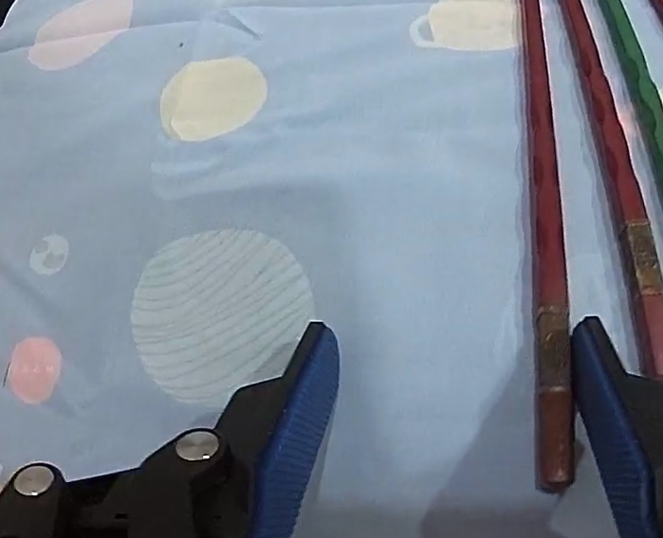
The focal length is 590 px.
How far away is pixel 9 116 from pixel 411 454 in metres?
0.182

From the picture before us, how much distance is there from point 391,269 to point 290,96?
0.065 metres

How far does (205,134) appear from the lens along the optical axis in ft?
0.551

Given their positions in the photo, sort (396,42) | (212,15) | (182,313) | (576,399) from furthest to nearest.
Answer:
(212,15)
(396,42)
(182,313)
(576,399)

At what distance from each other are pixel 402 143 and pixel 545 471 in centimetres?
9.1

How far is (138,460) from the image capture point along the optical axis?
0.428ft

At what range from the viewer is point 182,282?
0.148 metres

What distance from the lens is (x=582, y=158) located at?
142 millimetres

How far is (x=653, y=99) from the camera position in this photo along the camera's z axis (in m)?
0.142

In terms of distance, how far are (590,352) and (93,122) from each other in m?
0.163

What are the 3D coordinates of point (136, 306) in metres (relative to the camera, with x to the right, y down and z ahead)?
(-0.052, 0.011, 0.148)

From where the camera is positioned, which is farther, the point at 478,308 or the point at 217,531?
the point at 478,308

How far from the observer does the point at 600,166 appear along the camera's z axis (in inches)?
5.50

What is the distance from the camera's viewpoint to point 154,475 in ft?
0.263

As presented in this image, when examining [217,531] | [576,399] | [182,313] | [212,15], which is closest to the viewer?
[217,531]

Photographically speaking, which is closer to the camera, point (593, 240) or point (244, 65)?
point (593, 240)

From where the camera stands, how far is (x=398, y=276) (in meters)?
0.138

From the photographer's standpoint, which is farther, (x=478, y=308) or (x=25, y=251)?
(x=25, y=251)

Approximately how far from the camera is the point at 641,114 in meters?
0.143

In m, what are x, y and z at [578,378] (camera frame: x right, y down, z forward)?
(0.049, 0.024, 0.111)

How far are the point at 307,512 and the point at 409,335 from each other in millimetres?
46

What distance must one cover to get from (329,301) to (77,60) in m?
0.141

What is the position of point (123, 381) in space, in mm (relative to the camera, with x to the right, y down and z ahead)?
(-53, 29, 139)
